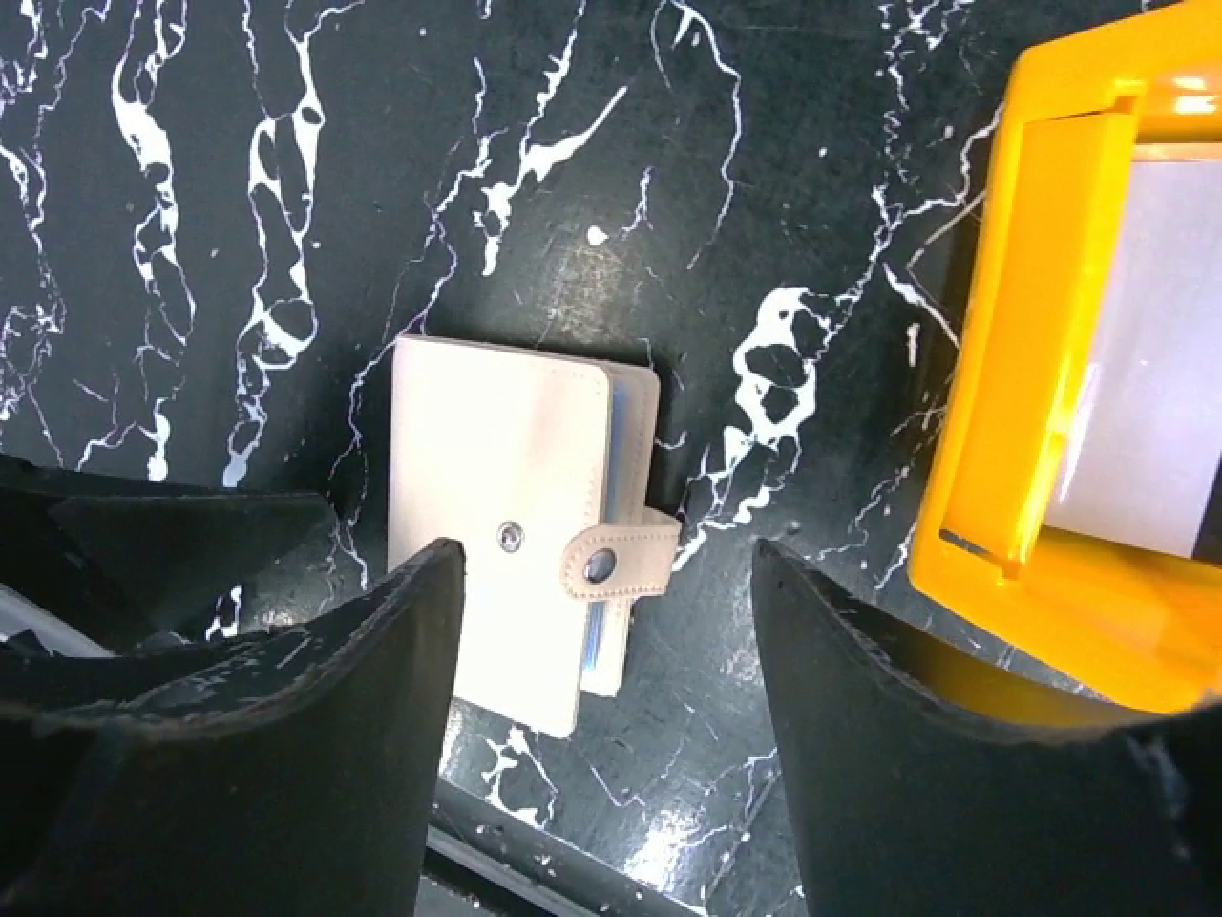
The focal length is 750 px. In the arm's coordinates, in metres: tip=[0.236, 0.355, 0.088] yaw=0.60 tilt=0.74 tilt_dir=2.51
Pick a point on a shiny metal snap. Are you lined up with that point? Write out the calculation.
Shiny metal snap: at (600, 564)
Going straight down, the gripper lands at: (688, 487)
Error right in the picture ≈ -0.015 m
Error up in the picture ≈ -0.013 m
Picture right, in the arm's axes = (cos(yaw), sin(yaw)) = (cos(0.60), sin(0.60)) = (0.825, 0.565)
Picture up, in the arm's axes = (-sin(yaw), cos(yaw)) = (-0.565, 0.825)
Move = error right × picture right + error up × picture up = -0.015 × (0.825, 0.565) + (-0.013) × (-0.565, 0.825) = (-0.005, -0.019) m
Goal = tip + move = (0.236, 0.355) + (-0.005, -0.019) = (0.231, 0.336) m
Distance to move = √((-0.005)² + (-0.019)²) = 0.01965 m
Lined up (within 0.02 m)? 0.01965 < 0.02, so yes
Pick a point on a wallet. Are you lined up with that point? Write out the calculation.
Wallet: at (520, 447)
Going straight down, the gripper lands at: (688, 487)
Error right in the picture ≈ -0.041 m
Error up in the picture ≈ 0.014 m
Picture right, in the arm's axes = (cos(yaw), sin(yaw)) = (cos(0.60), sin(0.60)) = (0.825, 0.565)
Picture up, in the arm's axes = (-sin(yaw), cos(yaw)) = (-0.565, 0.825)
Move = error right × picture right + error up × picture up = -0.041 × (0.825, 0.565) + 0.014 × (-0.565, 0.825) = (-0.042, -0.012) m
Goal = tip + move = (0.236, 0.355) + (-0.042, -0.012) = (0.194, 0.343) m
Distance to move = √((-0.042)² + (-0.012)²) = 0.044 m
Lined up (within 0.02 m)? 0.044 ≥ 0.02, so no
